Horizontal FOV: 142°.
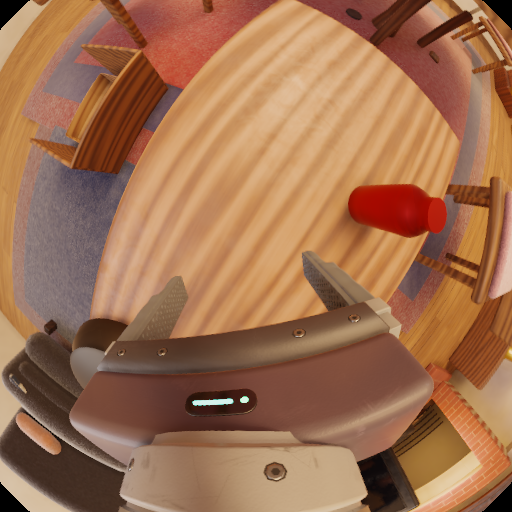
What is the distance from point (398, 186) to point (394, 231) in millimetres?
63

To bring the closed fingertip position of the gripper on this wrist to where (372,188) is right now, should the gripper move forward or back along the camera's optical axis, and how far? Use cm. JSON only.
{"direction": "forward", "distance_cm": 9.6}

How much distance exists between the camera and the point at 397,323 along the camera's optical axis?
69 mm

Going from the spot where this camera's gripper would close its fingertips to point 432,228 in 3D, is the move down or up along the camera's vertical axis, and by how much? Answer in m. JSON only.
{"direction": "up", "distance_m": 0.051}

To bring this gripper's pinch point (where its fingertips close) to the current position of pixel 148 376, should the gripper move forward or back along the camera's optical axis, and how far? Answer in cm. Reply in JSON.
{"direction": "back", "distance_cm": 13.2}

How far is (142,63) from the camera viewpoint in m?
0.366

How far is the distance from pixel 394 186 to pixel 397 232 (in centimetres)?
6.5

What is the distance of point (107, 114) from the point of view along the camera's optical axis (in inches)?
16.03

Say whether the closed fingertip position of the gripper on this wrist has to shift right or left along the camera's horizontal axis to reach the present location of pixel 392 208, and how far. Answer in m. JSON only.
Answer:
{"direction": "right", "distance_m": 0.190}

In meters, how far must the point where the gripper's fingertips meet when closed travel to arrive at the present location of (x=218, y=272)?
0.188

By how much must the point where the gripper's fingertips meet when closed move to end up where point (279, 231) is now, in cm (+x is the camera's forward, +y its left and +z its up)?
(16.6, -5.2, 6.0)

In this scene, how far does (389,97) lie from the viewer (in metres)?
0.283

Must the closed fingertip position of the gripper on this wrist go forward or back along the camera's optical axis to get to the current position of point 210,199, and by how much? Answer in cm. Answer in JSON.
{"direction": "forward", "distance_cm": 14.3}

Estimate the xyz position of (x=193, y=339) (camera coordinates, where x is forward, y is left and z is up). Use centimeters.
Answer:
(7.1, 2.4, -3.2)

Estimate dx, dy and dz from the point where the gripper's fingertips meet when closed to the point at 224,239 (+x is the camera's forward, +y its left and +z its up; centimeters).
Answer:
(16.4, 4.2, 4.6)

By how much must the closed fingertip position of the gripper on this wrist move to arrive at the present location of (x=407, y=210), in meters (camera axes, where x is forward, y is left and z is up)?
(0.018, -0.199, 0.074)

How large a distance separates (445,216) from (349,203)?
0.181m

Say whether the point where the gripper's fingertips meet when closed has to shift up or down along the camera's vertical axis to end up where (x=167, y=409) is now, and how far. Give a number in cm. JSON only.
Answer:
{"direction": "down", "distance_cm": 2.2}

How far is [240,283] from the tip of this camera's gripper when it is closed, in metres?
0.191

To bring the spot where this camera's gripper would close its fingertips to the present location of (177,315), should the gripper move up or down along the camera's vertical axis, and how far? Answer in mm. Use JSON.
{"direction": "down", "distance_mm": 29}
